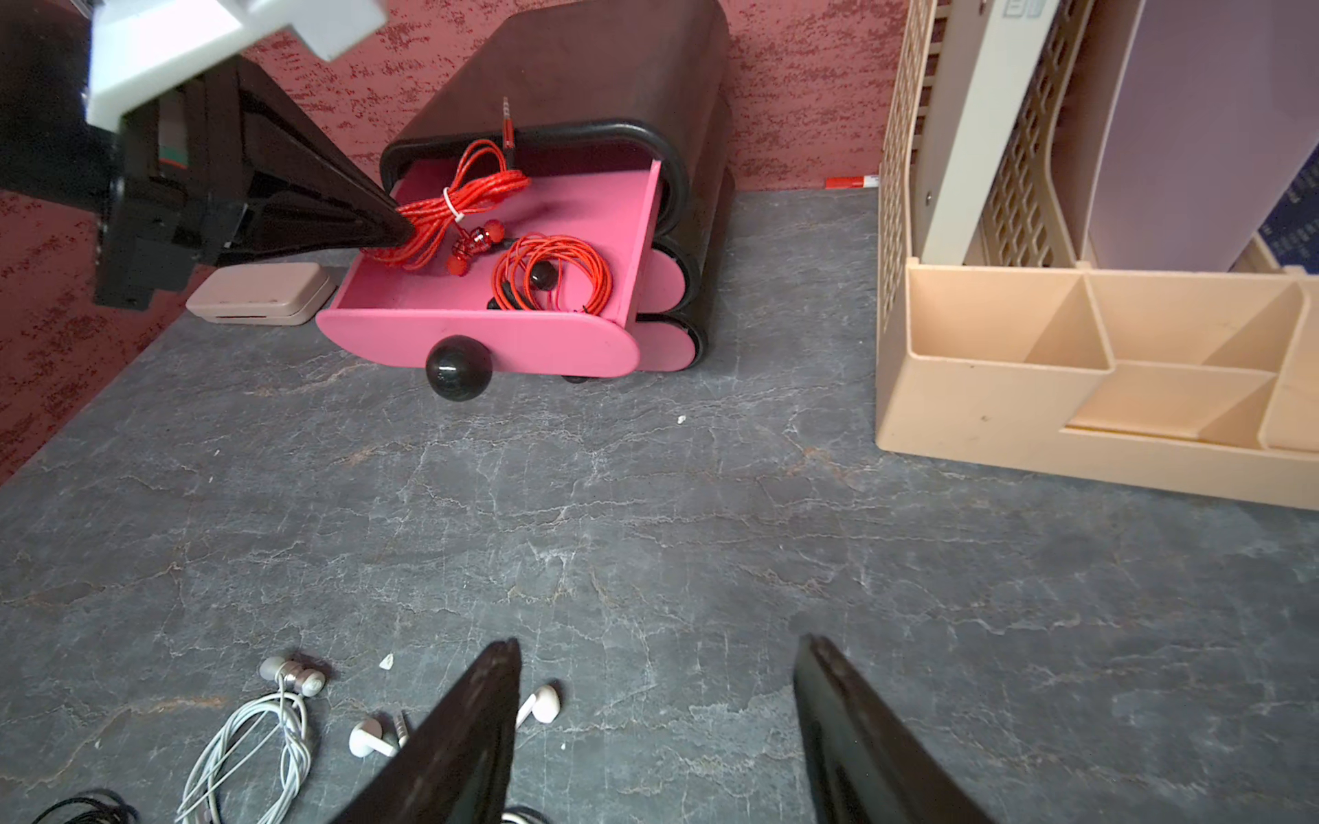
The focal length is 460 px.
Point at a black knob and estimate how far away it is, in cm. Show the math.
Location: (460, 367)
Opposite edges: (425, 368), (492, 368)
Size in the image = 492 - 425 = 67 px
True size: about 3.0 cm
Distance = focal length * true size / size in the image = 460 * 3.0 / 67 = 20.6 cm
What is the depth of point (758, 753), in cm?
23.0
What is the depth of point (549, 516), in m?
0.326
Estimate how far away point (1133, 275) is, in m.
0.228
